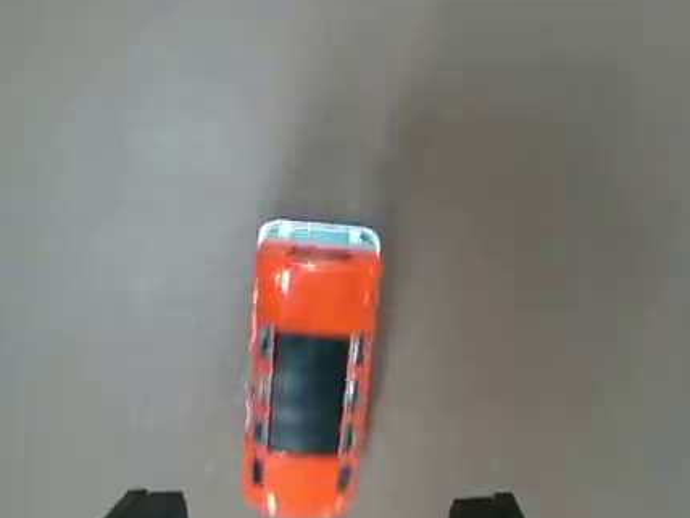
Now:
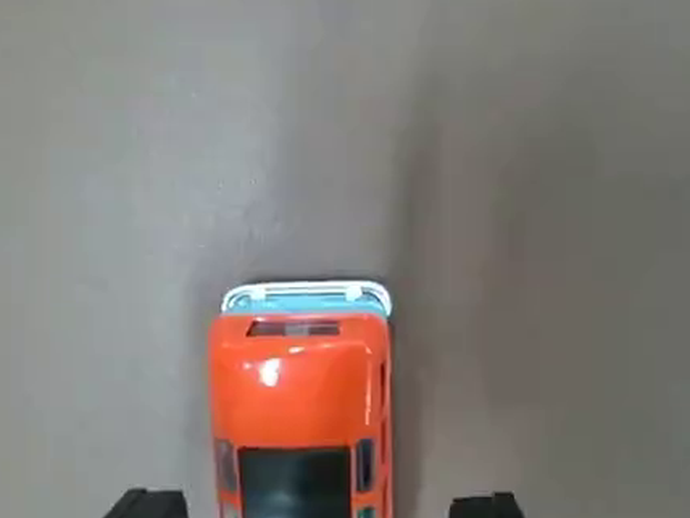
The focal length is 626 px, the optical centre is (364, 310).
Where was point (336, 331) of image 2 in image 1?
[346, 259]
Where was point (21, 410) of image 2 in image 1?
[93, 298]
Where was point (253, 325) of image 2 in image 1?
[292, 248]
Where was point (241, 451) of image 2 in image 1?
[276, 334]
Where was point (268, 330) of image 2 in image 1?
[300, 252]
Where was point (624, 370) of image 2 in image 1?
[536, 310]
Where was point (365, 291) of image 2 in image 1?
[362, 235]
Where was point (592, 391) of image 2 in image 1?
[513, 322]
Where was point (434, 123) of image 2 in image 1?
[425, 119]
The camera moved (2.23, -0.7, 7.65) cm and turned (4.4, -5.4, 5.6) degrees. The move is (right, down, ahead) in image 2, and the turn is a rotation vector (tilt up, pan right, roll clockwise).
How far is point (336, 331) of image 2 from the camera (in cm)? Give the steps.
In image 1: (346, 259)
Lens distortion: small
Corrected for the turn = (346, 259) rotated by (-4.4, 5.4, -5.6) degrees = (402, 306)
Shift in x = 402 - 336 = 66 px
Pixels from centre = 402 - 364 = 38 px
Depth = (focal length * move right - pixels from centre * move ahead) / shift = (626 * 2.23 - 38 * 7.65) / 66 = (1395.98 - 290.7) / 66 = 1105.28 / 66 = 16.7 cm
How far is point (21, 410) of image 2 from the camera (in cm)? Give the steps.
In image 1: (93, 298)
Lens distortion: small
Corrected for the turn = (93, 298) rotated by (-4.4, 5.4, -5.6) degrees = (162, 369)
Shift in x = 162 - 21 = 141 px
Pixels from centre = 162 - 364 = -202 px
Depth = (focal length * move right - pixels from centre * move ahead) / shift = (626 * 2.23 - (-202) * 7.65) / 141 = (1395.98 - (-1545.3)) / 141 = 2941.28 / 141 = 20.9 cm
